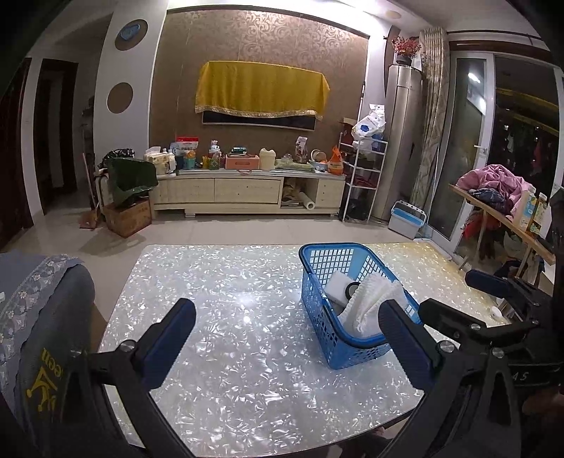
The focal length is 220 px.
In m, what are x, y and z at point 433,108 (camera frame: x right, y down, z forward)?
(1.471, -1.269, 1.480)

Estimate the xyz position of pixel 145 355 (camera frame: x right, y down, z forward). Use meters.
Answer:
(-0.054, 0.046, 0.061)

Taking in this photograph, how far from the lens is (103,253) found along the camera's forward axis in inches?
44.08

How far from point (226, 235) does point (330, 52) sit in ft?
6.576

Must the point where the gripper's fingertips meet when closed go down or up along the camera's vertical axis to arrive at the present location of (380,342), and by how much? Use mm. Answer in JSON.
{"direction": "down", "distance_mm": 118}

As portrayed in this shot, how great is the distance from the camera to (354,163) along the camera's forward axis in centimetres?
177.6

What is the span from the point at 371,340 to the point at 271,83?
1984 mm

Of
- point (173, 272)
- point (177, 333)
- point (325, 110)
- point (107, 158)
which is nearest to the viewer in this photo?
point (177, 333)

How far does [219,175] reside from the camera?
1598mm

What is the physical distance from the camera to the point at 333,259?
495 millimetres

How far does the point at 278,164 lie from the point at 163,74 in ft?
4.710

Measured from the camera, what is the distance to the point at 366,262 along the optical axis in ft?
1.595

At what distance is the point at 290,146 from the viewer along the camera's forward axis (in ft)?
6.314

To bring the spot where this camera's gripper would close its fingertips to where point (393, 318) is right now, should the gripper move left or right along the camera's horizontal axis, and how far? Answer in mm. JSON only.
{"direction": "right", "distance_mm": 54}

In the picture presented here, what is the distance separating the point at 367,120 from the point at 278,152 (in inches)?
34.72

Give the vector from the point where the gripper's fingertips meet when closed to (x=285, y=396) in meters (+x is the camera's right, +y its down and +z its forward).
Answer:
(0.000, 0.235, 0.160)

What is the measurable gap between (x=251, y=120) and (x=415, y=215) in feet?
6.107

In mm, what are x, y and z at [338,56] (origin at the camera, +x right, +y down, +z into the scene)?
(533, -1794, 1545)

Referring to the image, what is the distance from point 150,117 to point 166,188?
0.775 metres

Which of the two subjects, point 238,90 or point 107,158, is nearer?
point 107,158

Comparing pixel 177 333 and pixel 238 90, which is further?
pixel 238 90

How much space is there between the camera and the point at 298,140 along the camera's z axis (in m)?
1.791

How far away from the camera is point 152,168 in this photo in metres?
1.231

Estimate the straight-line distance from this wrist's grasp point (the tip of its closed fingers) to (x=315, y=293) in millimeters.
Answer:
272

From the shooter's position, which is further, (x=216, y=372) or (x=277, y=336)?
(x=277, y=336)

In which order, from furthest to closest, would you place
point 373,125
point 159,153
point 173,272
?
point 373,125
point 159,153
point 173,272

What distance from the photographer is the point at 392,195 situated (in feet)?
6.626
